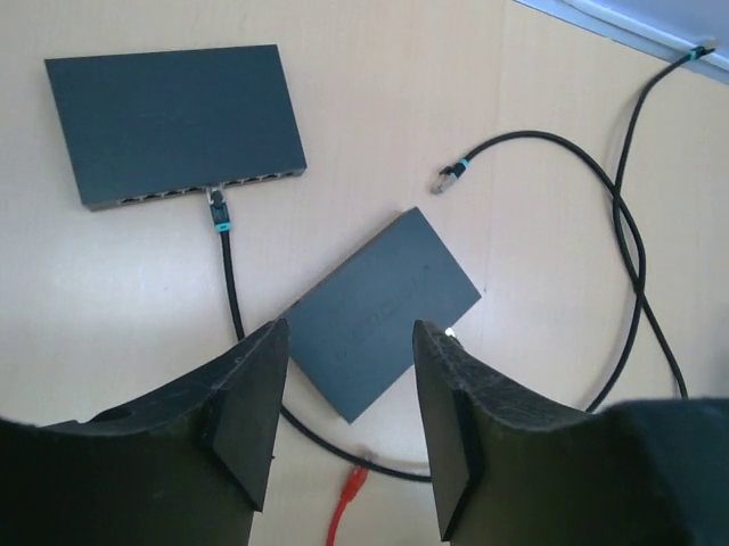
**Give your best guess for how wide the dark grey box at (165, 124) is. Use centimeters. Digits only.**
10.4

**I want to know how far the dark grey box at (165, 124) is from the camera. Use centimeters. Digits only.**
31.7

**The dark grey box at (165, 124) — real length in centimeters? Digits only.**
15.8

